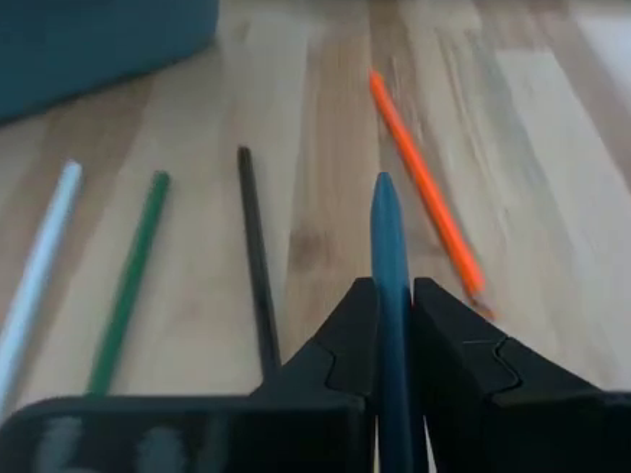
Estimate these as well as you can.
What forward distance along the gripper's axis separates the fingertips from the pale pencil at (26, 307)? [centimeters] Round it. Reply in plain English.
About 6 cm.

if the hand moves 5.9 cm straight ahead, does it still fall short of the orange pencil at (426, 200)
Write 1 for yes and 0 for no.
1

Determine the axial distance between the fingertips and the dark pencil at (257, 265). [centimeters] Round it. Reply in plain English.
About 8 cm along the axis.

What's the forward offset of the green pencil at (132, 278) from the fingertips along the tool axis? [centimeters] Round it. Reply in plain English.
I'd say 7 cm.

Is the tool tip left of the green pencil at (132, 278)? Write 1 for yes and 0 for no.
0

fingers to the bluish pen how far
[centimeters] Round it. Reply in plain English.
The gap is 2 cm.

How far do I shift left or right to line up with the orange pencil at (426, 200)? [centimeters] Round it. Reply in plain English.
3 cm right, more or less.

